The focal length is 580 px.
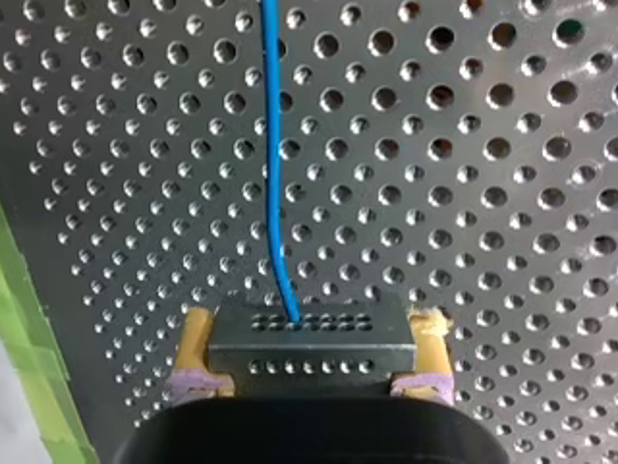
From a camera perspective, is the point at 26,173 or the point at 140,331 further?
the point at 140,331

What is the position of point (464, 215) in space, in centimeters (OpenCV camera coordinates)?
(6.3, -0.7, 23.6)

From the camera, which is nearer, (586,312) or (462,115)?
(462,115)

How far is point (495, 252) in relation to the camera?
0.24m

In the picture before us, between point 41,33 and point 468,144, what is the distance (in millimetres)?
177

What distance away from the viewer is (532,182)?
21.8cm

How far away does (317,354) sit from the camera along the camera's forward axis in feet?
0.37

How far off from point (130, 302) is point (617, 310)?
9.22 inches

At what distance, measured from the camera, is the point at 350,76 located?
8.51 inches

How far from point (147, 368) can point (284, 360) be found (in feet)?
0.81

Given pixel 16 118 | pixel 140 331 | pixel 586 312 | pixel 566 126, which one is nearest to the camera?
pixel 566 126

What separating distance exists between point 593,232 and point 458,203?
51mm

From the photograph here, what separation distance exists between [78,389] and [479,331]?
255mm

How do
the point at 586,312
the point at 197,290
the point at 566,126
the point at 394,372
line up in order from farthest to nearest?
the point at 197,290, the point at 586,312, the point at 566,126, the point at 394,372

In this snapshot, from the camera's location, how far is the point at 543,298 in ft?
0.80

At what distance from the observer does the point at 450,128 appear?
215mm

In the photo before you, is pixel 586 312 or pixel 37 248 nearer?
pixel 586 312

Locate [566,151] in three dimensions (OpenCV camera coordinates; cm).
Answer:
(9.2, -2.8, 21.0)

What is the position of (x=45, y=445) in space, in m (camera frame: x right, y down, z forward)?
(-0.191, 0.155, 0.418)

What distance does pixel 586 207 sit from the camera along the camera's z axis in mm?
217

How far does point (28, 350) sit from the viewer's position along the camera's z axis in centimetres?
36.1

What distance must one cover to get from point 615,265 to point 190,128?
17.8cm

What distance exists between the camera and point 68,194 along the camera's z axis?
0.28 meters
